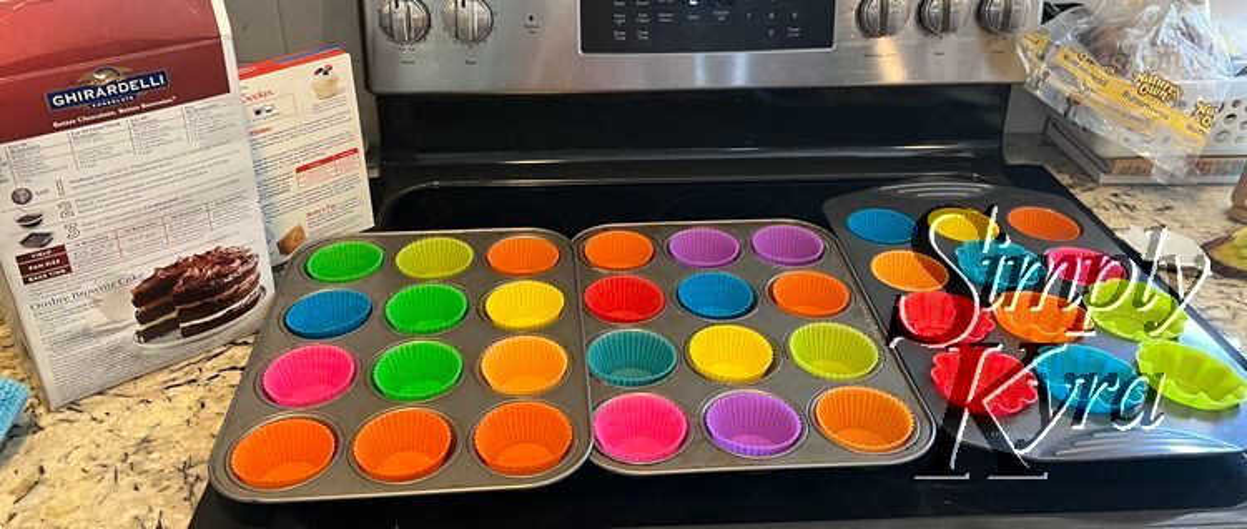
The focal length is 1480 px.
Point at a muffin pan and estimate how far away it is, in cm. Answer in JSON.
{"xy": [413, 370], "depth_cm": 113.0}
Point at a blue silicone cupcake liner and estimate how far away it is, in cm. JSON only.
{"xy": [1086, 368], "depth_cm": 112.3}
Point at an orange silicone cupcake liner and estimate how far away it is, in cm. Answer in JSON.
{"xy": [283, 454], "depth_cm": 104.6}
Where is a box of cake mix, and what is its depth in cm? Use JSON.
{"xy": [306, 148], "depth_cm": 122.1}
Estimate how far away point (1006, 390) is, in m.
1.083
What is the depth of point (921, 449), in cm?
103.4
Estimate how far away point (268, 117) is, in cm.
118.8
